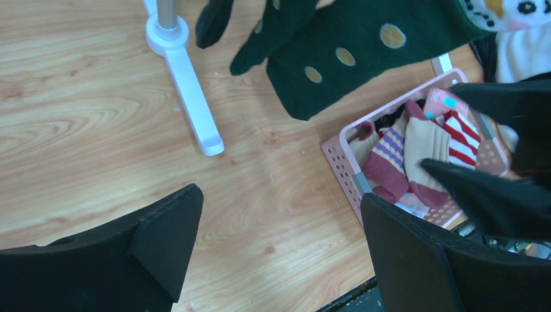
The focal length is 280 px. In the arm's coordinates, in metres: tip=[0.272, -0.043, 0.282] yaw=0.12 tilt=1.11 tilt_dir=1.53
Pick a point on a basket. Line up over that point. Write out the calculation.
Basket: pixel (337, 152)
Going straight down, the gripper lands at: (222, 207)
Error right in the picture ≈ 0.156 m
Error up in the picture ≈ 0.083 m
Picture right, in the arm's axes = (cos(yaw), sin(yaw)) = (cos(0.12), sin(0.12)) = (0.993, 0.120)
Picture up, in the arm's axes = (-sin(yaw), cos(yaw)) = (-0.120, 0.993)
Move = error right * picture right + error up * picture up = 0.156 * (0.993, 0.120) + 0.083 * (-0.120, 0.993) = (0.145, 0.101) m
Target = tip + move = (0.272, -0.043) + (0.145, 0.101) = (0.417, 0.058) m
Length of the move = sqrt(0.145^2 + 0.101^2) = 0.177 m
Already lined up (within 0.02 m)? 0.177 >= 0.02, so no
